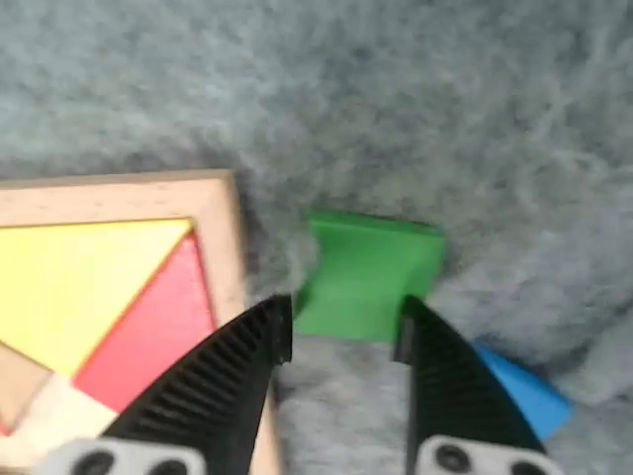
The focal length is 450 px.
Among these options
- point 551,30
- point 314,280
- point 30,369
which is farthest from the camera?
point 30,369

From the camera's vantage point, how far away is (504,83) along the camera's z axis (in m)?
0.099

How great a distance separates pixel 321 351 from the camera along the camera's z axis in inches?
5.39

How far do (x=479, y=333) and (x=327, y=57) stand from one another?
3.45 inches

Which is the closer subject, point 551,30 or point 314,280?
point 551,30

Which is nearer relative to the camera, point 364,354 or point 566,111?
point 566,111

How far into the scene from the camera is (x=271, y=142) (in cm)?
10.8

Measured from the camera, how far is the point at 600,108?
10.0cm

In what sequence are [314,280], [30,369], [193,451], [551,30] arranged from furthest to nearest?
[30,369], [314,280], [551,30], [193,451]

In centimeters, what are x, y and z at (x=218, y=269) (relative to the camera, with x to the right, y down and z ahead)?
(-2.4, 1.0, 11.4)

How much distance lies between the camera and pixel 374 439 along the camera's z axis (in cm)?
15.3

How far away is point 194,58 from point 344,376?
0.100m

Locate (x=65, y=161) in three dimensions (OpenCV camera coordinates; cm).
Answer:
(-6.2, -1.8, 11.4)

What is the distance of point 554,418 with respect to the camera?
12.9 centimetres

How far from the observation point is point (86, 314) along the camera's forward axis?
0.410 feet

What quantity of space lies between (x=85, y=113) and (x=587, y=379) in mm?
158

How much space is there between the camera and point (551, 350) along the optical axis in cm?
13.2

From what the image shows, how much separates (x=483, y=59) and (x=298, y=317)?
0.078m

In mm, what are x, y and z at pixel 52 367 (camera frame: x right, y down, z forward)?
(-78, 41, 137)

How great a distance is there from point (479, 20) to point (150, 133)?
0.255ft

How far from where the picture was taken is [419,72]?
99 millimetres

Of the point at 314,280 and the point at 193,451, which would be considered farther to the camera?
the point at 314,280

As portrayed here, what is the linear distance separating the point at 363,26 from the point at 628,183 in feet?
0.240
